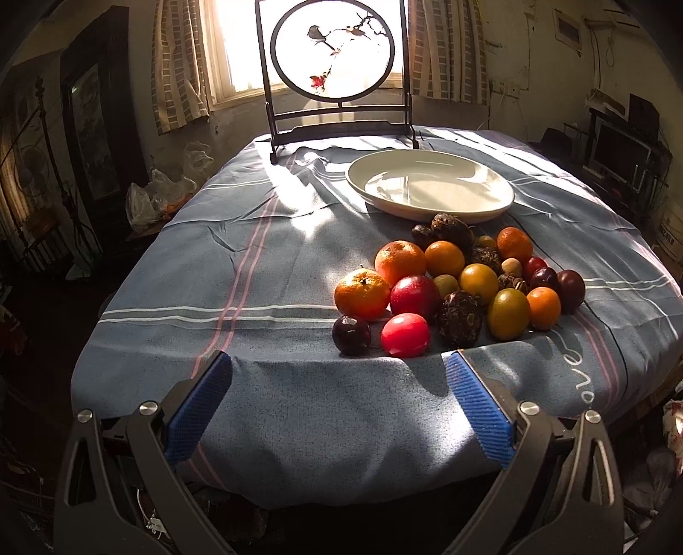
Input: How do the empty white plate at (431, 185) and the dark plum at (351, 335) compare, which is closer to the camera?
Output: The dark plum is nearer the lens.
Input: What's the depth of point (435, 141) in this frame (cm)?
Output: 63.2 cm, roughly.
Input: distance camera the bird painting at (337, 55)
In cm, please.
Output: The depth is 45.5 cm.
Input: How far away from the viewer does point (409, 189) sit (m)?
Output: About 0.372 m from the camera.
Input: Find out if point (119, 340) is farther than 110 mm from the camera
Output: Yep
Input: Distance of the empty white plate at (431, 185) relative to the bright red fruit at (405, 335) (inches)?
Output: That's roughly 12.0 in.
